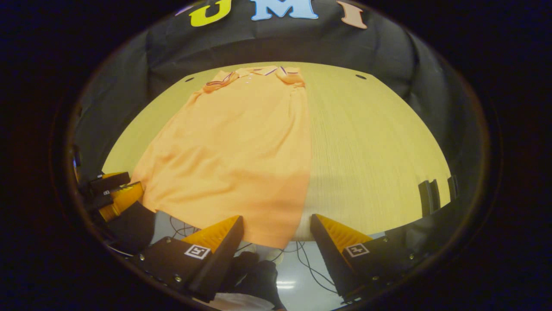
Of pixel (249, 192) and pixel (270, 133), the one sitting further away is pixel (270, 133).
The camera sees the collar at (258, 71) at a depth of 0.39 meters.
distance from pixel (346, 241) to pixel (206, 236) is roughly 0.12 meters
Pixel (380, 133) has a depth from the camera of 0.21 meters.
